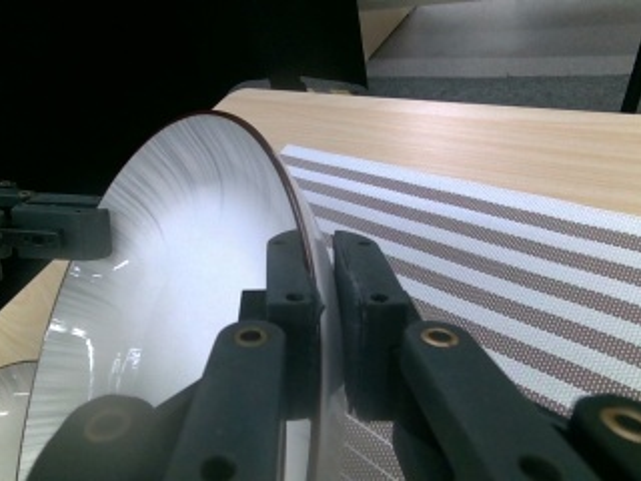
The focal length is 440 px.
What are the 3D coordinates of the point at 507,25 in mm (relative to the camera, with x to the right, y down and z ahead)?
(697, -809, 1693)

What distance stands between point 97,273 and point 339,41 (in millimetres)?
1303

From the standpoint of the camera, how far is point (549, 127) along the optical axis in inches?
13.40

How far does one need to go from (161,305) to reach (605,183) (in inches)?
11.02

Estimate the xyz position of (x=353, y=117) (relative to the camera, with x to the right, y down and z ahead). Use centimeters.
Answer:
(3.1, -12.0, 42.8)

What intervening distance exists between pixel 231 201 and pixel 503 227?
0.201 meters

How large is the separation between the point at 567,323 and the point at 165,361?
205mm

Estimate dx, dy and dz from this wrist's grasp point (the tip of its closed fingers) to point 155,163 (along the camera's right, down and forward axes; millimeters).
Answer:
(-66, -38, 60)

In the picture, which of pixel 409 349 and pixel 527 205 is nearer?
pixel 409 349

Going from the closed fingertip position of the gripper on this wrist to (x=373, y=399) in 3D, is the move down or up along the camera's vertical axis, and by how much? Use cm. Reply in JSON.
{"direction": "down", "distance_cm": 2.2}

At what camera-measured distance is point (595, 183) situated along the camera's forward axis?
29.5 centimetres

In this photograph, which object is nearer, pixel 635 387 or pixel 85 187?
pixel 635 387

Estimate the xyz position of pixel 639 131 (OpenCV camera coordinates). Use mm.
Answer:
(214, -74, 314)

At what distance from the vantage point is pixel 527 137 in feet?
1.119

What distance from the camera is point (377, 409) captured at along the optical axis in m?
0.079

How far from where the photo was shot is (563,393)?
22.0 centimetres

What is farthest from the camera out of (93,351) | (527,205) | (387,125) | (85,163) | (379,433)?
(85,163)

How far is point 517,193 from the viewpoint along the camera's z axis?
0.308m

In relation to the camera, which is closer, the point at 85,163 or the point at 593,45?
the point at 85,163

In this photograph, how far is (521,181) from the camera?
1.032 feet

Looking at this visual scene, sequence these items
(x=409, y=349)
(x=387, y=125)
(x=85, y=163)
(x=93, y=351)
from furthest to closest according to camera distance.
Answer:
(x=85, y=163) → (x=387, y=125) → (x=93, y=351) → (x=409, y=349)

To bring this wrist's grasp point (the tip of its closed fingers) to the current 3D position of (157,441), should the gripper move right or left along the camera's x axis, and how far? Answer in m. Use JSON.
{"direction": "left", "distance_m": 0.018}

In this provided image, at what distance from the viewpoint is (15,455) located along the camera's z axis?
0.272 meters

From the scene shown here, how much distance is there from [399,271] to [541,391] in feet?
0.343

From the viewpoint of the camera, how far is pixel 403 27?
6.348 ft

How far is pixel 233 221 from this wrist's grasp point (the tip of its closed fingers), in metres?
0.058

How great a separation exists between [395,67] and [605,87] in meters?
0.719
